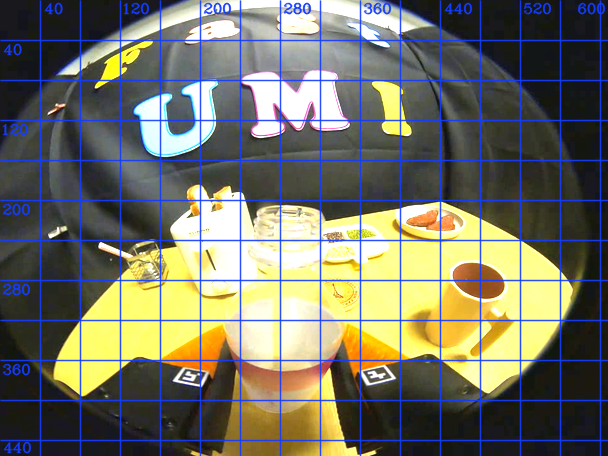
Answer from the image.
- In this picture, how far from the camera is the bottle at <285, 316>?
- 80 millimeters
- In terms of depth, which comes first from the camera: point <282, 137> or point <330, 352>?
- Point <330, 352>
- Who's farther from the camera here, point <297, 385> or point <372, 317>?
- Point <372, 317>
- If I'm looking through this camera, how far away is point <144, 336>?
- 218 millimeters
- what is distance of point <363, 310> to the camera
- 272 millimeters
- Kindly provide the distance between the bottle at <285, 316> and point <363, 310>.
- 235 millimeters
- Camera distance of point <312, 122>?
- 615 millimeters
